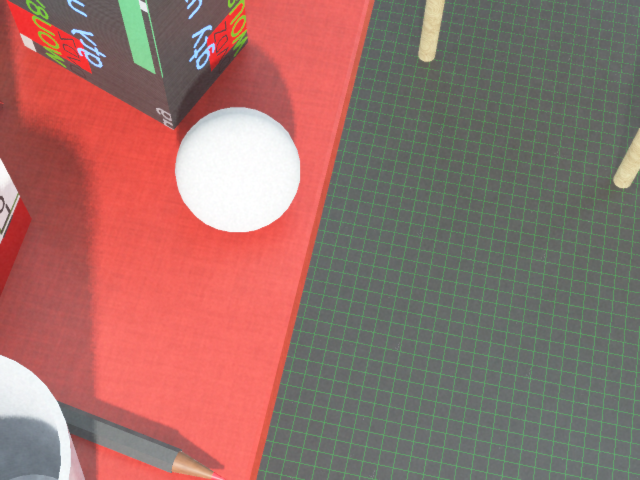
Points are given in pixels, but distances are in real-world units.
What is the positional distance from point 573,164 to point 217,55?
1166 millimetres

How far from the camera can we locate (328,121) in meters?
0.50

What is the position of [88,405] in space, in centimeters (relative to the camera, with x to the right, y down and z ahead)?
(-10.0, 7.2, 43.5)

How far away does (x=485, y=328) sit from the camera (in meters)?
1.45

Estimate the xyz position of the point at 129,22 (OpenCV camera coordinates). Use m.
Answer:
(-0.083, -0.095, 0.436)

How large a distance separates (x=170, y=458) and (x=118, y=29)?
189 millimetres

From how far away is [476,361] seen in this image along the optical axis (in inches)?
56.09

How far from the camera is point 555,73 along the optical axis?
5.430 feet

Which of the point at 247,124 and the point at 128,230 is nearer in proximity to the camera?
the point at 247,124

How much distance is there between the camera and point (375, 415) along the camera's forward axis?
1387mm

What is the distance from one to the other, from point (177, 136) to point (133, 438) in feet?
0.51

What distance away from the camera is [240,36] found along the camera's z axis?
0.51 meters

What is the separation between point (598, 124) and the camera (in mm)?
1610

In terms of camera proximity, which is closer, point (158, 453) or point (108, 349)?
point (158, 453)

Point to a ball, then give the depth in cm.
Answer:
[237,169], 42.8 cm

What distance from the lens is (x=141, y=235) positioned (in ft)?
1.55

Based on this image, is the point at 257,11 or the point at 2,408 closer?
the point at 2,408

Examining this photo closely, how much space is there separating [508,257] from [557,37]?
430 millimetres
